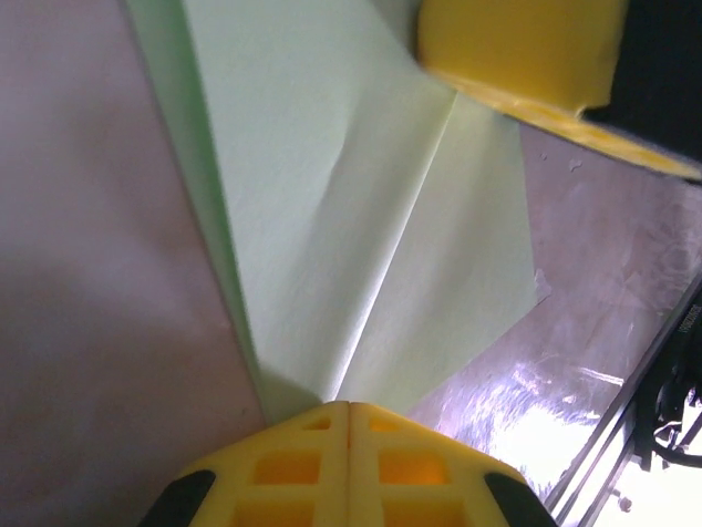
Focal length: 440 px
> Guess how far the surface at 615,143 is from the lens.
8.4 centimetres
> What's the spatial distance between the surface at 616,347 and the surface at 626,241?
5.5 centimetres
> What's the z-distance of the surface at 616,347 from the camera?
22.3 centimetres
